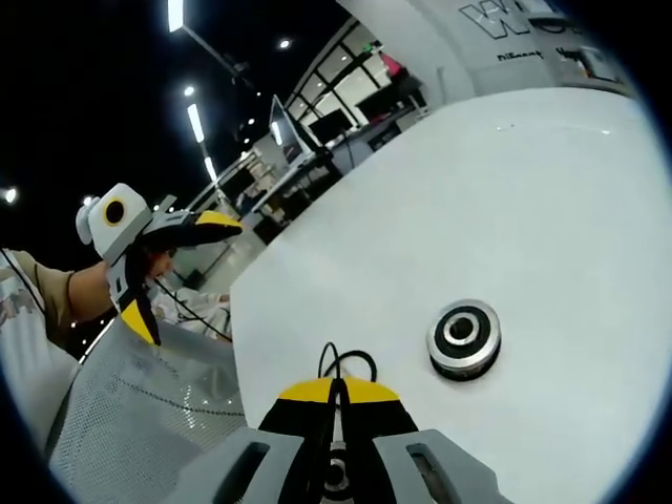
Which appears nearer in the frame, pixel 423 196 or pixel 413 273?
pixel 413 273

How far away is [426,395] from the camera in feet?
0.34

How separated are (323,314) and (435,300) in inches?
4.33

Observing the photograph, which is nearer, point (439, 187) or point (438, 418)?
point (438, 418)

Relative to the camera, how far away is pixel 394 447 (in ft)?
0.15

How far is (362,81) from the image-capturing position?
2505 mm

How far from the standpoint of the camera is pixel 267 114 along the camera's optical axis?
3.52 metres

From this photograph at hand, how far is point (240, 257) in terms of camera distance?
3.76 meters

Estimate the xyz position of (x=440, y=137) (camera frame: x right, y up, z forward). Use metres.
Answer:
(0.243, 0.311, 0.424)

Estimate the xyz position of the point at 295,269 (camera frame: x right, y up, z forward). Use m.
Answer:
(-0.067, -0.004, 0.343)

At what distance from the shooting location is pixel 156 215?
190 mm

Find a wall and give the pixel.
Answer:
(494, 16)

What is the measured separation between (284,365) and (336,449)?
11.5cm

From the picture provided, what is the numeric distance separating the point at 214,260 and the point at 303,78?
3.81 meters

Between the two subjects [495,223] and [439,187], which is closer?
[495,223]

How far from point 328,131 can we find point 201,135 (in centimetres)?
200.5

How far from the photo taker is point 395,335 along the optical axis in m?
0.15

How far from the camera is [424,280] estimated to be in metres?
0.17
